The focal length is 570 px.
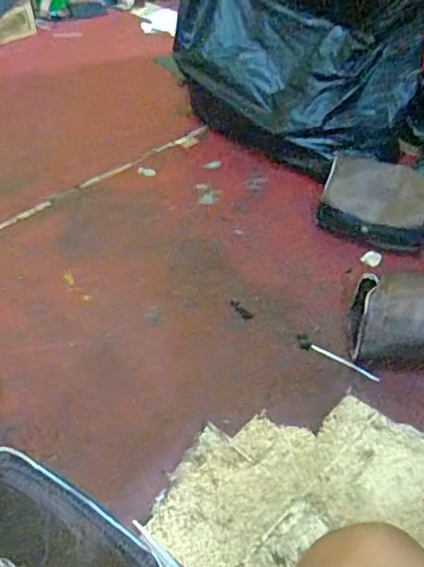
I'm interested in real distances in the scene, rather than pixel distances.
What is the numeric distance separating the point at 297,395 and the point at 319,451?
9.6 centimetres

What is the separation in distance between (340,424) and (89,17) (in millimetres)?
2213

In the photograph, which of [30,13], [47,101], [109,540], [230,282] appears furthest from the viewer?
[30,13]

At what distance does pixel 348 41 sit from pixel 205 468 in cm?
102.1

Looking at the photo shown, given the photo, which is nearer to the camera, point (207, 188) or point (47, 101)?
point (207, 188)

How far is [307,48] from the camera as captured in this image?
1.388m

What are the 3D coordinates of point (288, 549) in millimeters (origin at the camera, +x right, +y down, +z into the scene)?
(97, 336, 682)

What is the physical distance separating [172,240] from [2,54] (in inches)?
53.93

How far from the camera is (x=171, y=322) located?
100.0 cm

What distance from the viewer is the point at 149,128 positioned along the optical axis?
1697 mm

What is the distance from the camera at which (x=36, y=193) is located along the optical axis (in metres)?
1.369

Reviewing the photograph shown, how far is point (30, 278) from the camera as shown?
1113mm

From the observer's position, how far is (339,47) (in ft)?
4.406

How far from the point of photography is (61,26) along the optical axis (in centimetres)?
237.5

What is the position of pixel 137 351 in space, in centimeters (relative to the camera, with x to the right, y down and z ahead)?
(-12.7, 12.0, 96.6)

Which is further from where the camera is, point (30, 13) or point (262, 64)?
point (30, 13)

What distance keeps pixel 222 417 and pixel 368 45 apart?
36.33 inches

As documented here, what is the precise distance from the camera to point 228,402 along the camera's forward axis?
872 mm

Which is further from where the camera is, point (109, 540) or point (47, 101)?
point (47, 101)

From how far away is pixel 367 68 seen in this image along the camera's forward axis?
1.339m

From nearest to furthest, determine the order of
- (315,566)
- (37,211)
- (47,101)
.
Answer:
(315,566) → (37,211) → (47,101)

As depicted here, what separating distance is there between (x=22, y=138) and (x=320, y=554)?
137.9 cm

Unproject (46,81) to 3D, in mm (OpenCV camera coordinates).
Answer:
(-538, -649, 1953)
